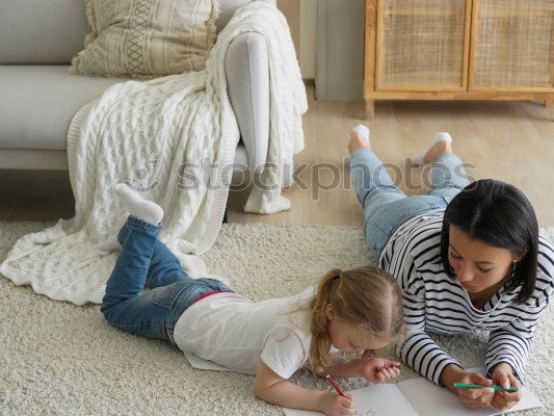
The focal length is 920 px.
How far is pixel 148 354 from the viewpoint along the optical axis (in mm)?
2161

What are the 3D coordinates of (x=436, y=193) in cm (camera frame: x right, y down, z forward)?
(44, -4, 255)

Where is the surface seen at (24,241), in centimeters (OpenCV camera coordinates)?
(-73, 10, 267)

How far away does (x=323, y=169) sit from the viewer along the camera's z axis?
10.8 feet

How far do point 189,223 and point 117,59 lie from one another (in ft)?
2.23

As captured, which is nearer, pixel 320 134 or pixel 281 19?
pixel 281 19

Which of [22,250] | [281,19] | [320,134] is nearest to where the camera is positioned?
[22,250]

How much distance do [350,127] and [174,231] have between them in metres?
1.31

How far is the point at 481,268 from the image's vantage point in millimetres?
1785

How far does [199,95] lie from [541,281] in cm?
127

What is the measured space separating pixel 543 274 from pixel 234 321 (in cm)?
67

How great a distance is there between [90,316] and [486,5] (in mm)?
2151

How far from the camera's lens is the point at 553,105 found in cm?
393

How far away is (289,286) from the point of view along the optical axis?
8.02ft

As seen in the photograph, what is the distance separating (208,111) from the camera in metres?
2.70

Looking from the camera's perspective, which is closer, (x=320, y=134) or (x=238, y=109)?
(x=238, y=109)

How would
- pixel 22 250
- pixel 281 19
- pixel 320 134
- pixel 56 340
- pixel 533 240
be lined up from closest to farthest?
pixel 533 240 < pixel 56 340 < pixel 22 250 < pixel 281 19 < pixel 320 134

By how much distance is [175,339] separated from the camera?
2135mm

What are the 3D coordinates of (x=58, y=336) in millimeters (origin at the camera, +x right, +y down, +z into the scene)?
(-526, 309, 2240)

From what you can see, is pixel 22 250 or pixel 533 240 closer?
pixel 533 240

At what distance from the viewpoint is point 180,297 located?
214 centimetres

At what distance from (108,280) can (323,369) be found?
2.09ft

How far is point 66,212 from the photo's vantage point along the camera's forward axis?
2.95 meters
